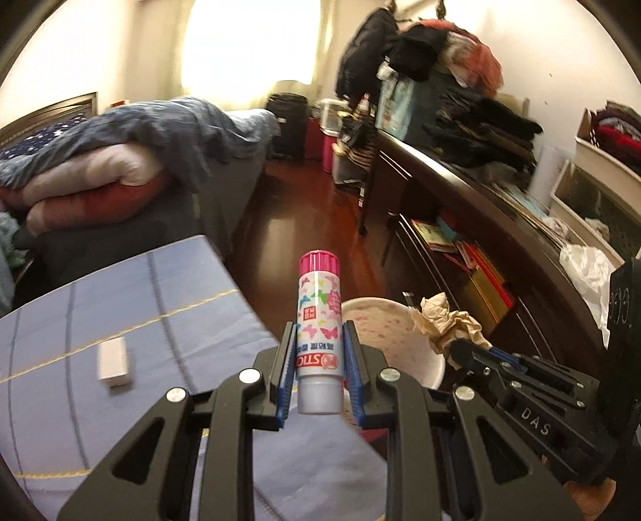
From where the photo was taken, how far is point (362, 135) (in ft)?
4.810

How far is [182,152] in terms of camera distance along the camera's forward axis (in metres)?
0.378

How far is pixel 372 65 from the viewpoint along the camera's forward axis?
39.43 inches

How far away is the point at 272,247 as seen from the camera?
1.263m

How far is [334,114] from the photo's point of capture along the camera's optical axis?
1938mm

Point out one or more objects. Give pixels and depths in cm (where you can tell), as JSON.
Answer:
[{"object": "glue stick", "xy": [319, 321], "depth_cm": 11.2}, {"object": "small white block", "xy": [114, 360]}, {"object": "blue-clothed table", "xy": [120, 321], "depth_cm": 23.5}, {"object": "dark cluttered cabinet", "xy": [500, 224], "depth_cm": 40.7}, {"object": "white trash bin", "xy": [417, 353], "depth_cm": 43.1}]

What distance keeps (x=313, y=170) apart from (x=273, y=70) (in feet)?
4.455

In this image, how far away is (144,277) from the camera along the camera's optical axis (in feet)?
0.990

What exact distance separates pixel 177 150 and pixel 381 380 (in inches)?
19.16

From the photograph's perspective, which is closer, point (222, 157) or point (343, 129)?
point (222, 157)

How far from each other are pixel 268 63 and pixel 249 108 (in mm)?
591

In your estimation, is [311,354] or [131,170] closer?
[311,354]

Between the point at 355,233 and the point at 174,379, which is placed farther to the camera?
the point at 355,233

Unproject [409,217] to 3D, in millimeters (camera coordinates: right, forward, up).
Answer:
(348, 923, 194)

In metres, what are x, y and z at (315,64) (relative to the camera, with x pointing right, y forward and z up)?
(-0.074, 2.071, 2.265)

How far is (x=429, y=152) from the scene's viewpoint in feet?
2.447

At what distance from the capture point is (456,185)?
1.811ft

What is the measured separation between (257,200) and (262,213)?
0.183 meters
